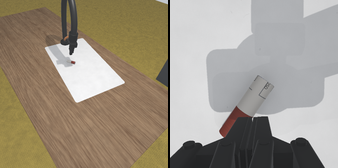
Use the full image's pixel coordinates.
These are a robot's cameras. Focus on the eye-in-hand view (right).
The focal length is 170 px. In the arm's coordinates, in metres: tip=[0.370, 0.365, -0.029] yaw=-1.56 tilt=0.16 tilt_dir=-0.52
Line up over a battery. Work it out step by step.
Battery: at (248, 102)
Where the gripper would land: (253, 110)
Offset right in the picture ≈ -0.004 m
Offset up in the picture ≈ 0.008 m
Picture right, in the arm's axes = (cos(yaw), sin(yaw)) = (cos(-1.56), sin(-1.56)) = (0.011, -1.000)
Picture up, in the arm's axes = (-sin(yaw), cos(yaw)) = (1.000, 0.011)
Move = offset right × picture right + offset up × picture up = -0.004 × (0.011, -1.000) + 0.008 × (1.000, 0.011) = (0.008, 0.004) m
Goal = tip + move = (0.370, 0.365) + (0.008, 0.004) = (0.378, 0.369) m
Distance to move = √(0.008² + 0.004²) = 0.009 m
Already lined up (within 0.02 m)? 0.009 < 0.02, so yes
